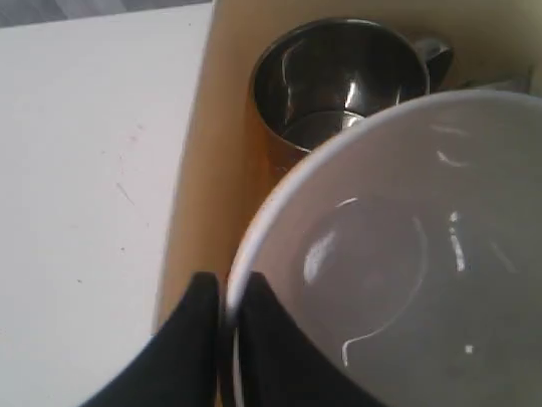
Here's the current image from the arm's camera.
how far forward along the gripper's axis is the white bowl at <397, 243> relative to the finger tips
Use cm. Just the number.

3.2

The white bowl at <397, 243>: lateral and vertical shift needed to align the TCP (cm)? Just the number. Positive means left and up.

[-5.2, 0.0]

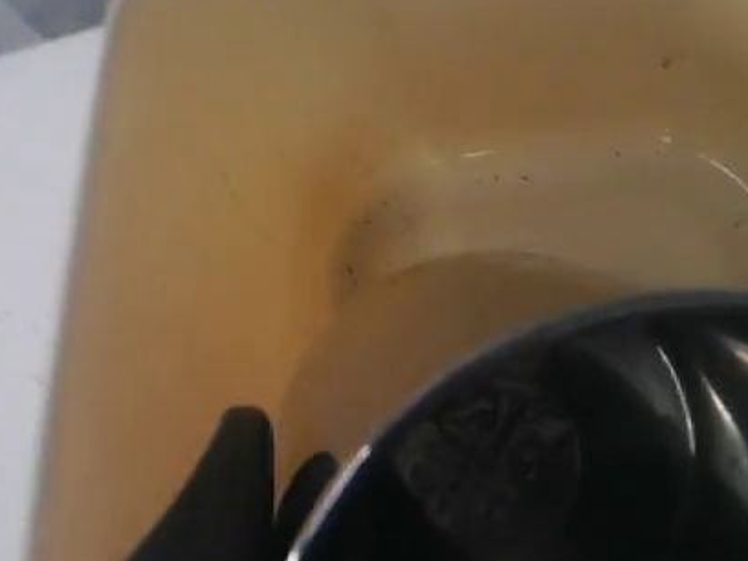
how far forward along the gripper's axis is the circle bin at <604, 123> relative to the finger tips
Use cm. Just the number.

17.4

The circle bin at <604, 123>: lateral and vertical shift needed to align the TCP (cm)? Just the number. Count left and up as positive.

[-9.8, 0.5]

